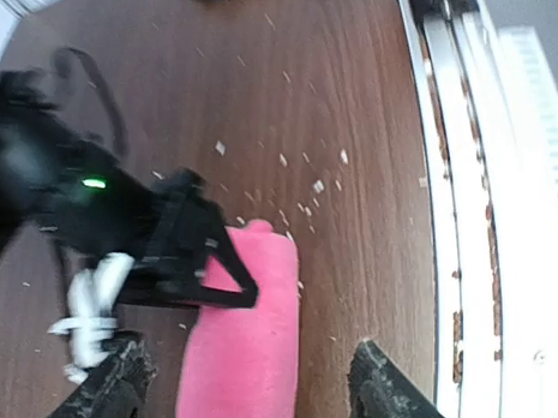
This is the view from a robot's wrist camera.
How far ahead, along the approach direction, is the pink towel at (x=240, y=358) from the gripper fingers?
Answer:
9.9 cm.
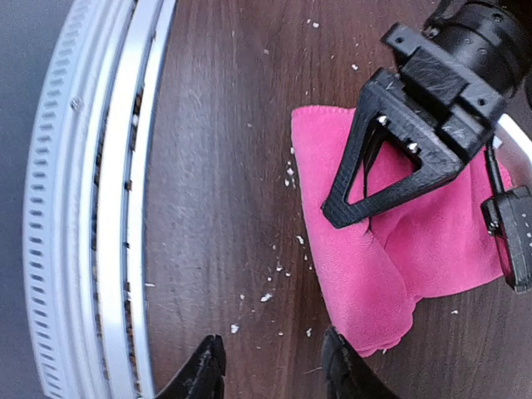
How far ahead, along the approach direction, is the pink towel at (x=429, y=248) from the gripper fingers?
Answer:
7.9 cm.
